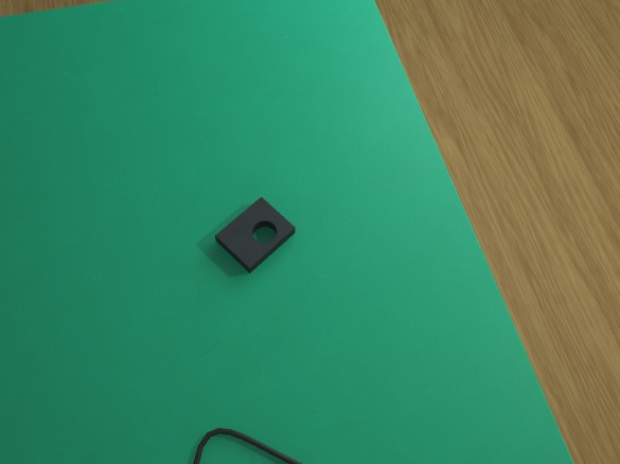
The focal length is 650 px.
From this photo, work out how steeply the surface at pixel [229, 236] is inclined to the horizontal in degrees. 0 deg
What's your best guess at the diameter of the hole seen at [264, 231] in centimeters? 3 centimeters
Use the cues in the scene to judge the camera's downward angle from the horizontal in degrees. 64 deg
